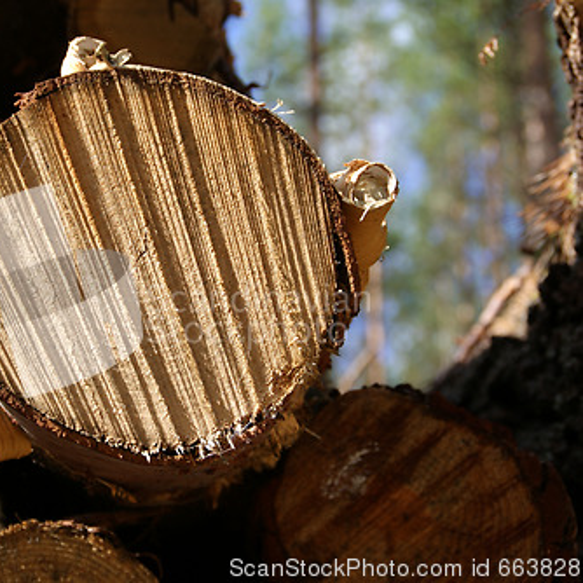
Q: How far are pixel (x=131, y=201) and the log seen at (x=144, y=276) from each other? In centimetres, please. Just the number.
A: 3.0
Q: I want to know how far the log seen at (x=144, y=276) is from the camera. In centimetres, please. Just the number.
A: 47.7
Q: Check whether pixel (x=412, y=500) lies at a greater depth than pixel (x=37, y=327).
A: yes
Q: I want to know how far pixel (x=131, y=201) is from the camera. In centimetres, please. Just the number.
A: 47.7
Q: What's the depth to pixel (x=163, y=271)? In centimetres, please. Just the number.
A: 47.8
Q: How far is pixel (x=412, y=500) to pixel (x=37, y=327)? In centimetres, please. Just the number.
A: 21.9
